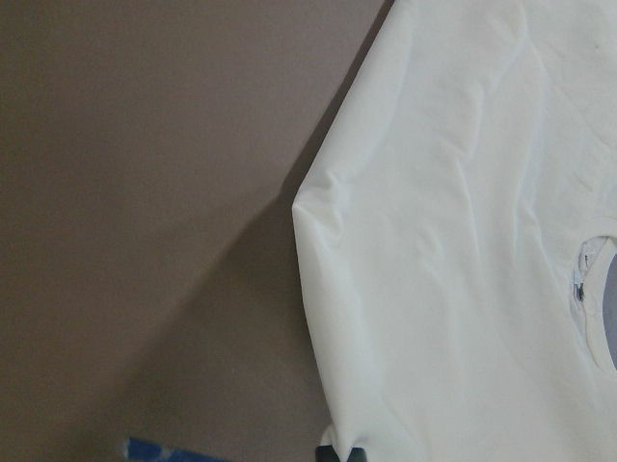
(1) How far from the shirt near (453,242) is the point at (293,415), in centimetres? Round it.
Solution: 16
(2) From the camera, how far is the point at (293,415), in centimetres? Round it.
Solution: 26
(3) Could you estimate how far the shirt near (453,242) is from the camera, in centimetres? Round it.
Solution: 31
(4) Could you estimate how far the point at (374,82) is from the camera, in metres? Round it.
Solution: 0.28
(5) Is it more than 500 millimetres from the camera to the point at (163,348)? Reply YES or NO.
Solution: NO.
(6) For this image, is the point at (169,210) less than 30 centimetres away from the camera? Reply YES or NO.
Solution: YES.
